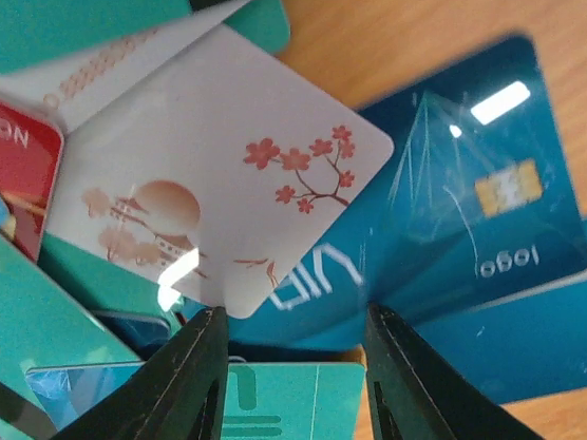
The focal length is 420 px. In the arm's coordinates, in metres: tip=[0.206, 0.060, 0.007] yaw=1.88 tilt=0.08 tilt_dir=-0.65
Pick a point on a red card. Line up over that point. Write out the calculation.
Red card: at (14, 145)
Where the gripper would land: (296, 330)
Error right in the image ≈ -0.049 m
Error up in the image ≈ 0.047 m
Image right, in the arm's axes = (cos(yaw), sin(yaw)) = (cos(1.88), sin(1.88)) = (-0.304, 0.953)
Image up, in the arm's axes = (-sin(yaw), cos(yaw)) = (-0.953, -0.304)
Move = error right × image right + error up × image up = -0.049 × (-0.304, 0.953) + 0.047 × (-0.953, -0.304) = (-0.030, -0.061) m
Goal = tip + move = (0.206, 0.060) + (-0.030, -0.061) = (0.176, -0.001) m
Distance to move = √((-0.030)² + (-0.061)²) = 0.068 m
Lined up already (within 0.02 m)? 0.068 ≥ 0.02, so no
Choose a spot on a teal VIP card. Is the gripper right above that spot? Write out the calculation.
Teal VIP card: at (288, 402)
Where the gripper would land: (296, 330)
Error right in the image ≈ -0.003 m
Error up in the image ≈ -0.025 m
Image right, in the arm's axes = (cos(yaw), sin(yaw)) = (cos(1.88), sin(1.88)) = (-0.304, 0.953)
Image up, in the arm's axes = (-sin(yaw), cos(yaw)) = (-0.953, -0.304)
Move = error right × image right + error up × image up = -0.003 × (-0.304, 0.953) + (-0.025) × (-0.953, -0.304) = (0.025, 0.005) m
Goal = tip + move = (0.206, 0.060) + (0.025, 0.005) = (0.231, 0.065) m
Distance to move = √(0.025² + 0.005²) = 0.025 m
Lined up (within 0.02 m)? 0.025 ≥ 0.02, so no
